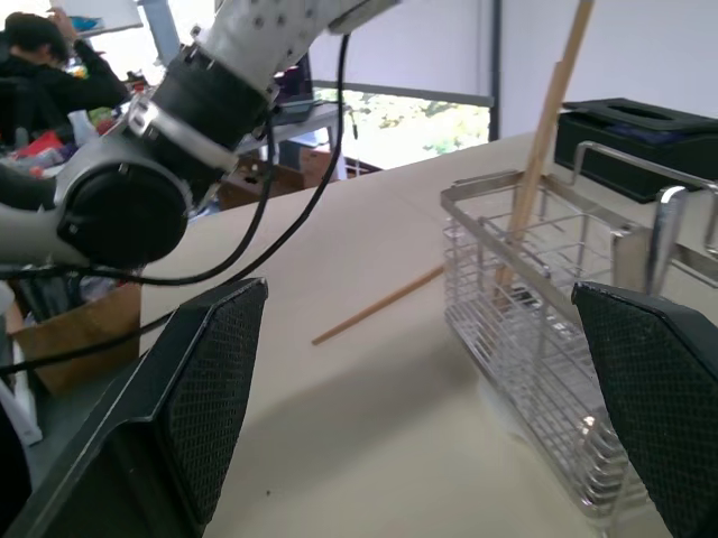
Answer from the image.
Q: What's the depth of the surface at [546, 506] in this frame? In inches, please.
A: 10.5
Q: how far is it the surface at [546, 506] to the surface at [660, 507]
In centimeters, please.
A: 23.0
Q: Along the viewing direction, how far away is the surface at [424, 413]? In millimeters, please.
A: 335
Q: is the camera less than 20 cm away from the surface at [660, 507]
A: Yes
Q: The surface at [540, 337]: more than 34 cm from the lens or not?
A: No
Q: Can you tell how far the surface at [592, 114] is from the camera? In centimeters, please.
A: 67.5
